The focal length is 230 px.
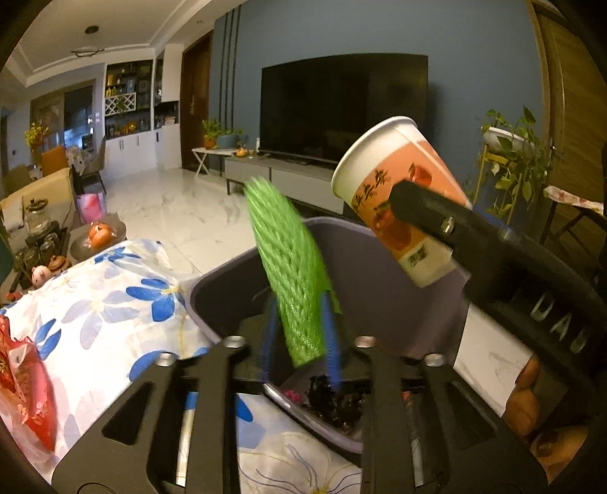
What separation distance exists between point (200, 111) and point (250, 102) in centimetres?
137.7

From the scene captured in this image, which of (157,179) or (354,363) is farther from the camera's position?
(157,179)

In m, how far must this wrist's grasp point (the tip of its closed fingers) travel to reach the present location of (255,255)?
0.14

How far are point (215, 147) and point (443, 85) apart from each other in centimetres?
227.6

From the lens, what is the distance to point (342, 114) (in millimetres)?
1418

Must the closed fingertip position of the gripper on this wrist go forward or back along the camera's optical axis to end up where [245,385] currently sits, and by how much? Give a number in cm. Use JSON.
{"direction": "back", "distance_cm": 6.3}

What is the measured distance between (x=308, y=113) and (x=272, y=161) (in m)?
0.52

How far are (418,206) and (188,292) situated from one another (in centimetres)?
19.9

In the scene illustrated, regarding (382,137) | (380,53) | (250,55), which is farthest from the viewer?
(250,55)

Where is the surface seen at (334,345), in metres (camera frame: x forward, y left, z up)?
(0.083, -0.013, -0.040)

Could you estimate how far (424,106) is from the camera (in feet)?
3.40

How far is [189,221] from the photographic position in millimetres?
1714

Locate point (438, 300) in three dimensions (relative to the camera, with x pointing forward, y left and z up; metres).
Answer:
(0.238, -0.166, -0.070)

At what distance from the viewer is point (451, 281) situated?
22.3 centimetres

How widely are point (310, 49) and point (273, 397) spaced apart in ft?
7.16

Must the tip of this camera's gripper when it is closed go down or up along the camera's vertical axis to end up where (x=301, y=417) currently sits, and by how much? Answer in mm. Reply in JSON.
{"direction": "down", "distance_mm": 64}

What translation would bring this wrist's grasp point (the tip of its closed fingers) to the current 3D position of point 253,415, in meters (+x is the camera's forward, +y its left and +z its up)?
(0.002, 0.035, -0.092)

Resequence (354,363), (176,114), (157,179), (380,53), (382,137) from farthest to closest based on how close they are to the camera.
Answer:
(176,114) > (157,179) > (380,53) > (382,137) > (354,363)

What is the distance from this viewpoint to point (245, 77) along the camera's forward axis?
2.05m

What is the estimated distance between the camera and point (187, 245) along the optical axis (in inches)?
55.39

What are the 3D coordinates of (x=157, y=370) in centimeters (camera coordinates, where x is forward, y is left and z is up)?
(6.1, 5.1, -4.5)

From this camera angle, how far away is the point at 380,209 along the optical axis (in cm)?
11.4

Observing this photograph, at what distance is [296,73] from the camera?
1.49 meters

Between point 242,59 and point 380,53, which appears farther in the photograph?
point 242,59

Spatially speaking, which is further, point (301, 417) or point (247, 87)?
point (247, 87)

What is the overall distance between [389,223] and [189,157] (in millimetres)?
4240

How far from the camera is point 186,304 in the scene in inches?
7.19
